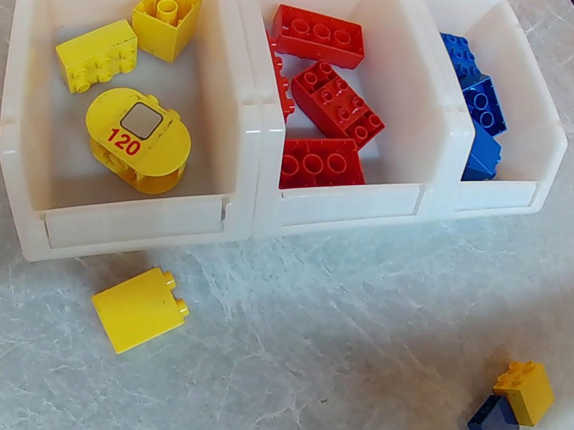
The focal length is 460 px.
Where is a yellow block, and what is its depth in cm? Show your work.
Position in the image: (141, 309)
Opposite edges: (103, 325), (172, 294)
Size in the image = sqrt((172 - 103)^2 + (325 - 294)^2) = 76 px
True size: about 3.8 cm
Depth = focal length * true size / size in the image = 460 * 3.8 / 76 = 23.0 cm
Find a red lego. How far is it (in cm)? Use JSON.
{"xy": [301, 32], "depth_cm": 28.6}
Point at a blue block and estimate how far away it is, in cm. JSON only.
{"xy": [492, 424], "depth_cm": 26.3}
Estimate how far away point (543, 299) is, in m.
0.311
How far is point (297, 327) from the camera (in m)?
0.270
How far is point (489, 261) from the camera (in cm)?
30.6
